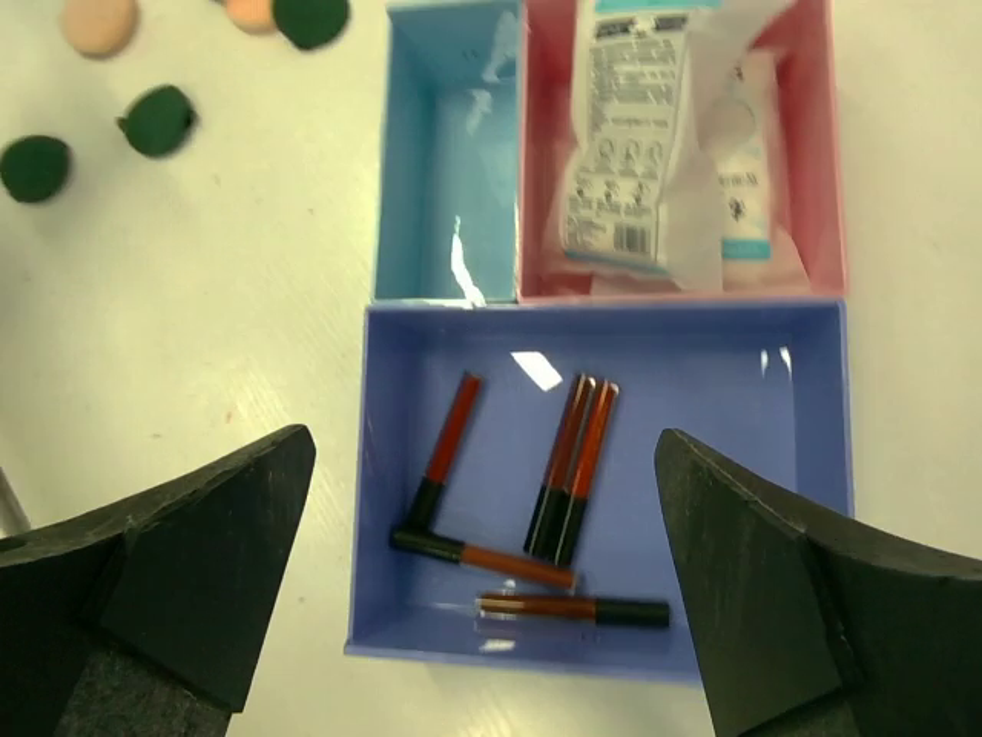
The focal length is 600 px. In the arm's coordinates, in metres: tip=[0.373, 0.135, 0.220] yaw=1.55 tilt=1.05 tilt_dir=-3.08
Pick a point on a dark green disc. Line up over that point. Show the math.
Dark green disc: at (312, 23)
Going straight down, the gripper lands at: (548, 456)
Gap right in the image ≈ -0.158 m
Gap up in the image ≈ 0.293 m
Image right, in the arm's axes = (cos(yaw), sin(yaw)) = (cos(1.55), sin(1.55)) = (0.021, 1.000)
Image up, in the arm's axes = (-sin(yaw), cos(yaw)) = (-1.000, 0.021)
Move = gap right · image right + gap up · image up = -0.158 · (0.021, 1.000) + 0.293 · (-1.000, 0.021) = (-0.296, -0.152) m
Goal = tip + move = (0.373, 0.135) + (-0.296, -0.152) = (0.077, -0.017) m
Distance to move = √((-0.296)² + (-0.152)²) = 0.333 m
Already lined up (within 0.02 m)? 0.333 ≥ 0.02, so no
